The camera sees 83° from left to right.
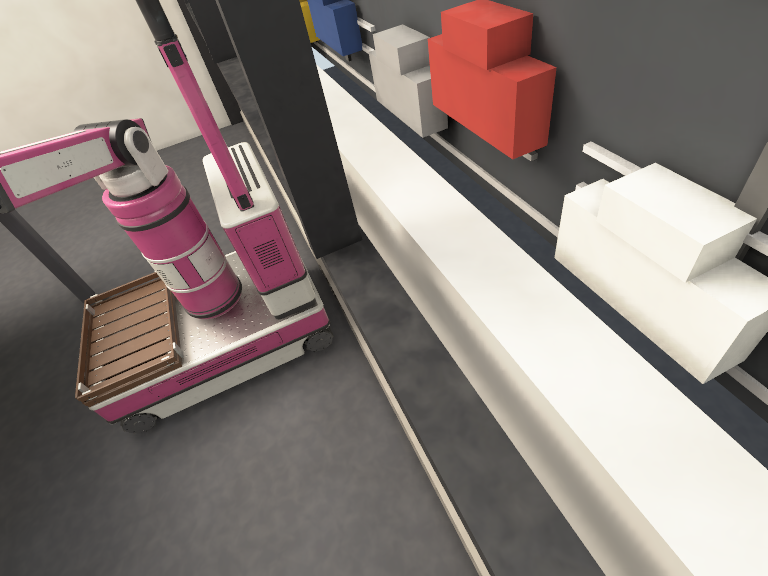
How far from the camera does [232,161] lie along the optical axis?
1.18m

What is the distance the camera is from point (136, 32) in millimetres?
2852

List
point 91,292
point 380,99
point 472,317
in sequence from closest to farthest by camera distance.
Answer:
point 472,317 → point 380,99 → point 91,292

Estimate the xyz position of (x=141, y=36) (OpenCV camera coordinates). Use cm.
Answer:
(-161.9, -167.9, 287.6)

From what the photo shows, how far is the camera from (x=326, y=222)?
0.65m

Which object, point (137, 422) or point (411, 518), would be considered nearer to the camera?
point (411, 518)

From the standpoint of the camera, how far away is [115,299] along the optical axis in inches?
70.01

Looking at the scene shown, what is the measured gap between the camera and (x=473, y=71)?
24.60 inches

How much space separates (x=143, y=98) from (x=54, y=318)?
1.78 meters

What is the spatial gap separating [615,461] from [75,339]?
7.700 ft

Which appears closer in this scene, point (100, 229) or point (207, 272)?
point (207, 272)

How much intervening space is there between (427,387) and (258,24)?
436mm

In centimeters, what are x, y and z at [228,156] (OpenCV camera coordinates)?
(-41.8, -35.4, 115.9)

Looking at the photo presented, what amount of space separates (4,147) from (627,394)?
3.94 m

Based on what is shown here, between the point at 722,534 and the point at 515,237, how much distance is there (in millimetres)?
1754

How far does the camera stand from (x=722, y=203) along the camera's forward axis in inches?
16.71

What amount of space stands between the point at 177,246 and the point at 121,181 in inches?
9.58

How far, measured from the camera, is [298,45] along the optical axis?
0.48 metres

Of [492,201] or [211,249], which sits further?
[492,201]

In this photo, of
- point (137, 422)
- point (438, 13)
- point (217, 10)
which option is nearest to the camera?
point (438, 13)

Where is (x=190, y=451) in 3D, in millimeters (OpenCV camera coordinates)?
(-694, 587, 1546)

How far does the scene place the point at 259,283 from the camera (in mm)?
1424

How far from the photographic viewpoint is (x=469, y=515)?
15.75 inches
